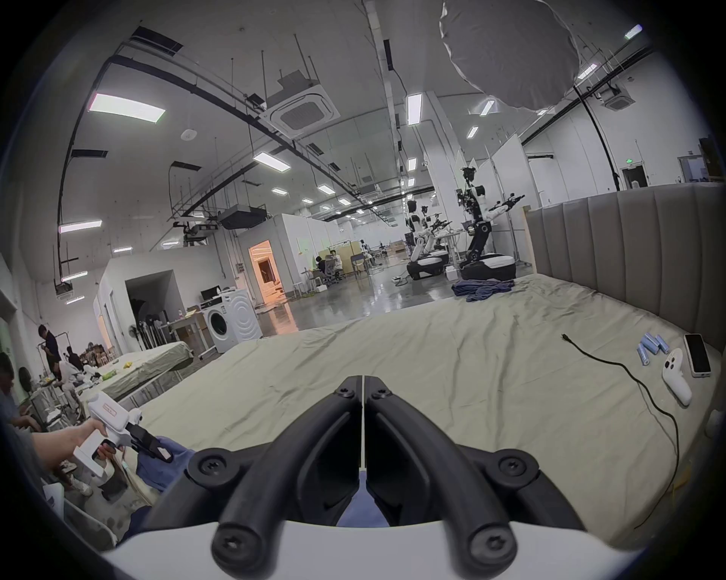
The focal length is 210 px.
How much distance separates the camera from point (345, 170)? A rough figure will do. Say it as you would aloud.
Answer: Eight thousand one hundred fifty-three millimetres
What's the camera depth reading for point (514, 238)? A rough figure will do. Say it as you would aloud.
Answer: Two thousand nine hundred thirty-three millimetres
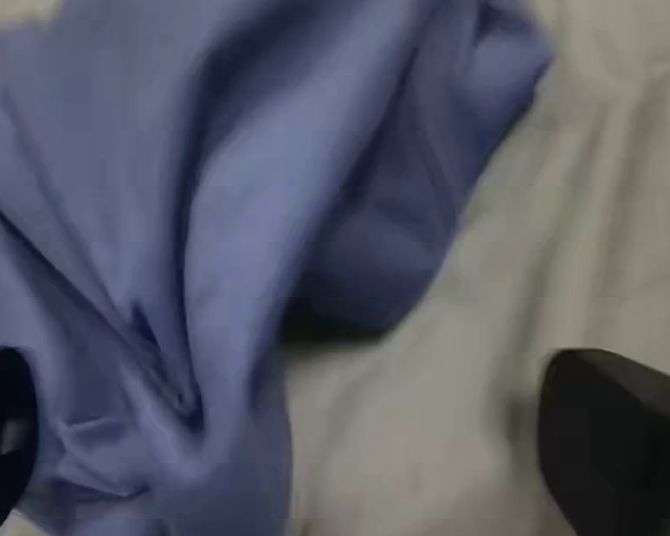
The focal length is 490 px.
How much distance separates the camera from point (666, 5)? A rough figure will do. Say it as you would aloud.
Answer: One hundred sixty-one millimetres
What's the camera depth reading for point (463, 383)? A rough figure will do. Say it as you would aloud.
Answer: One hundred twenty-nine millimetres
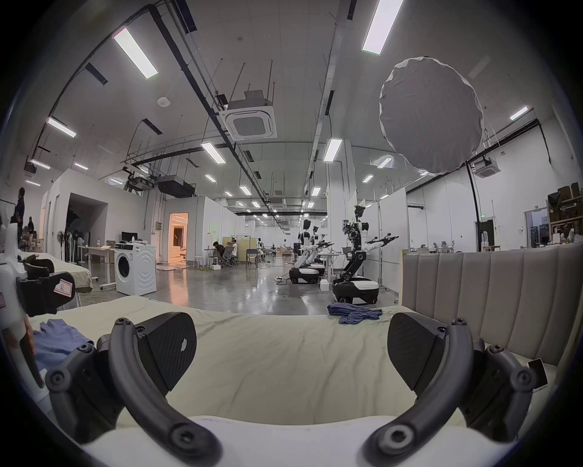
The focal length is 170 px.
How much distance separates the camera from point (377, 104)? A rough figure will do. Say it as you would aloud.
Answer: Four thousand forty-one millimetres
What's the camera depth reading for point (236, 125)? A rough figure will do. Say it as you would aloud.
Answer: Three thousand twenty-one millimetres
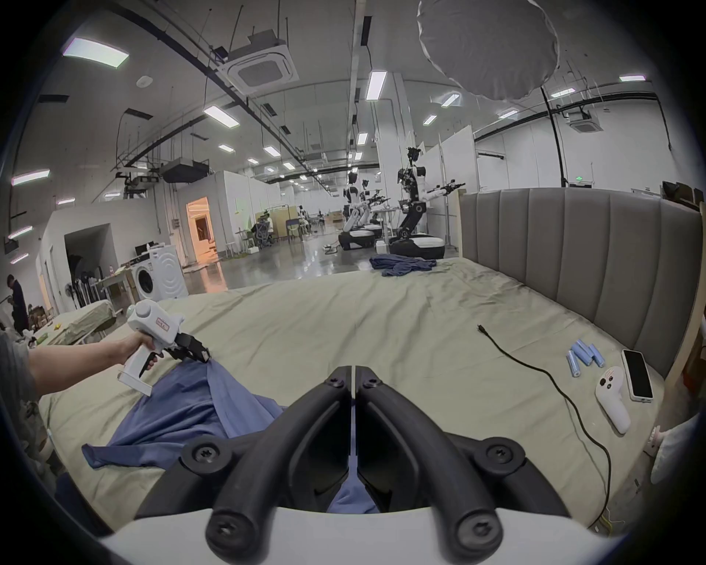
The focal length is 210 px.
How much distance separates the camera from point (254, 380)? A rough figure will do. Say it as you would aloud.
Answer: Three hundred seventy-three millimetres
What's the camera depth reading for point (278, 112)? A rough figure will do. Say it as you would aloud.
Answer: Five thousand five hundred thirteen millimetres
